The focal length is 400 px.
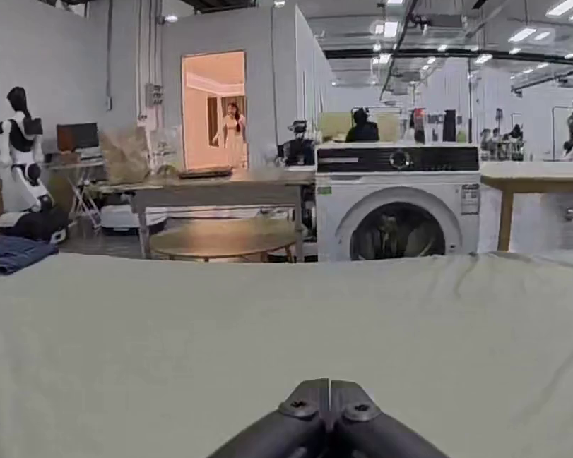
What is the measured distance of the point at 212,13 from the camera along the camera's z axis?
6028mm

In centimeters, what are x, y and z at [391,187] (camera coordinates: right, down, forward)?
(35.7, -14.1, 133.0)

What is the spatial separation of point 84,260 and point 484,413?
107.3 cm

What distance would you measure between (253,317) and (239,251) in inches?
38.11

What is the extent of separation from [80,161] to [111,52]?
7.337 ft

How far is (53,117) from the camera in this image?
495.1cm

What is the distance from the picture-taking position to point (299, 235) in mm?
1772

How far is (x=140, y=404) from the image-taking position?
44.4 centimetres

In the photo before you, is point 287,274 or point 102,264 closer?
point 287,274

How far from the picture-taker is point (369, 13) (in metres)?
7.777

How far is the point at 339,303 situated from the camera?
2.380 feet

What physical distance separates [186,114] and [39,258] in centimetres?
598.5

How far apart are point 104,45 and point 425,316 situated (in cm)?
671.5

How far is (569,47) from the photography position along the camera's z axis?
629.5 cm

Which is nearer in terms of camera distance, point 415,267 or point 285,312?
point 285,312

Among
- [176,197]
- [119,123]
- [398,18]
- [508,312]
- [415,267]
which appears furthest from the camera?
[398,18]

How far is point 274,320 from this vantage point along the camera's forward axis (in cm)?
67.9

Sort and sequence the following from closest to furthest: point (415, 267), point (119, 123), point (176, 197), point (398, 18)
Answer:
point (415, 267)
point (176, 197)
point (119, 123)
point (398, 18)

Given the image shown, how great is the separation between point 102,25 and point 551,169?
662.8cm

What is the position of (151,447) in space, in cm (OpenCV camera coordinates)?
(-14.4, 22.7, 36.9)

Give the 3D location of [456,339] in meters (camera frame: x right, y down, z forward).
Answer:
(0.248, 0.168, 0.546)

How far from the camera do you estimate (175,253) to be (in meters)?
1.677

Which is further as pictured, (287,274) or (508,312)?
(287,274)
